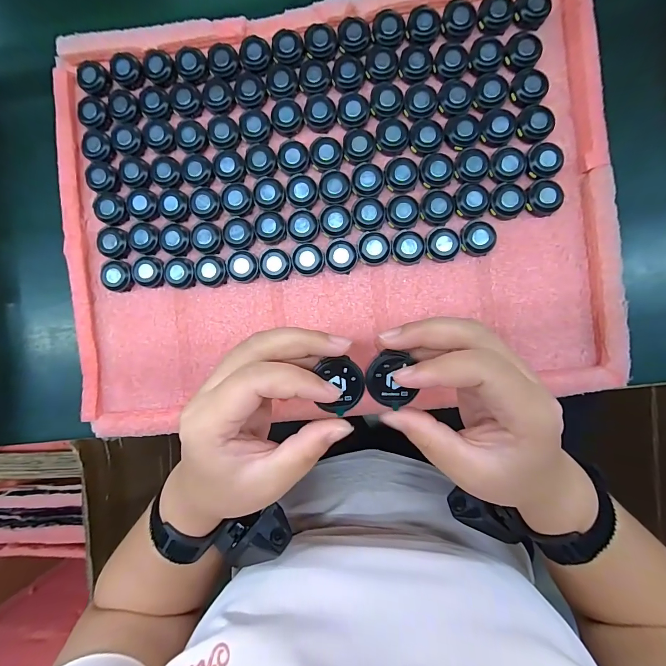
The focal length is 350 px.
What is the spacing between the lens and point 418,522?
340 millimetres

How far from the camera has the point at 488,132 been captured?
29.7 cm

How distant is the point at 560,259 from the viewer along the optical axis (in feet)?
0.995

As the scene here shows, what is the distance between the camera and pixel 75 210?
0.329 metres

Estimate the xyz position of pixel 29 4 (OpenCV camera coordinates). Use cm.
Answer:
(-35.8, -38.9, 39.1)

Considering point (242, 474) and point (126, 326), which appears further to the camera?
point (126, 326)

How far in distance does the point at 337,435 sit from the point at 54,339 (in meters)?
0.346

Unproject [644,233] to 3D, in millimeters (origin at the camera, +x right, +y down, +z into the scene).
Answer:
(309, -99, 338)

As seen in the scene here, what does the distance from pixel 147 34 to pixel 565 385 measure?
0.499 meters

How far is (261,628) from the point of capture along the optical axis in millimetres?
214

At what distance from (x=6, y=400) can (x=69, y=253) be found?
18.7 centimetres

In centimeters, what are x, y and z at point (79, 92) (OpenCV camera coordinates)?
(-24.9, -23.8, 33.0)

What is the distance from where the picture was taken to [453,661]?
197 mm

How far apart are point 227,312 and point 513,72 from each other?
1.101 ft

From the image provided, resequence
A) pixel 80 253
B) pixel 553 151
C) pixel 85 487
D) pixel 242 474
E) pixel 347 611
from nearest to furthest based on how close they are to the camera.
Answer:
pixel 242 474
pixel 347 611
pixel 553 151
pixel 80 253
pixel 85 487

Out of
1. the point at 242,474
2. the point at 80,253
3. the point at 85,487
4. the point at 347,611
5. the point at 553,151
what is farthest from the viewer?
the point at 85,487

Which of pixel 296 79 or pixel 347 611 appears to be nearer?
pixel 347 611

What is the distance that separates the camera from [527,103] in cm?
29.4

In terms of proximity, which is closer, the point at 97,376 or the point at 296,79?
the point at 296,79

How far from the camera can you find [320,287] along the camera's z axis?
0.321 m

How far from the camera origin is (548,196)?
0.291 meters

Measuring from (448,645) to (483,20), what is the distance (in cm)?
46.9

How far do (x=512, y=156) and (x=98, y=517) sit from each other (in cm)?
63.7
